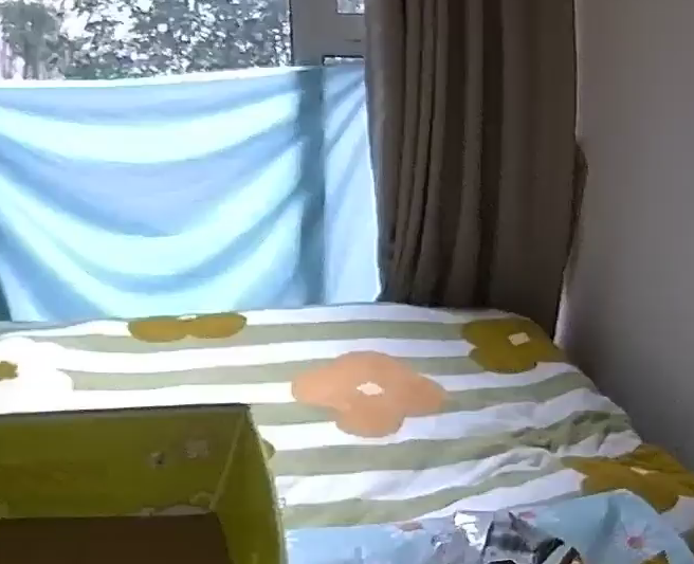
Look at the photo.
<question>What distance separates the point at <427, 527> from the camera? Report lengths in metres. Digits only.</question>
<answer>0.7</answer>
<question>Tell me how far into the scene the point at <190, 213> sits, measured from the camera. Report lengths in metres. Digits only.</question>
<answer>1.7</answer>
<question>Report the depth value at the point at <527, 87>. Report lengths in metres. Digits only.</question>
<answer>1.6</answer>
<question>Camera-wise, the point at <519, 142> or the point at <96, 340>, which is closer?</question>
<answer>point at <96, 340></answer>
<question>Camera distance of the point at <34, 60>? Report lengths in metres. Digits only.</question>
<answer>1.6</answer>
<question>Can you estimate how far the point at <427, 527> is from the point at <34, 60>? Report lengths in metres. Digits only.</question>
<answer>1.6</answer>
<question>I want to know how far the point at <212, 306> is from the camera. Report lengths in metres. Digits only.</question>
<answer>1.7</answer>
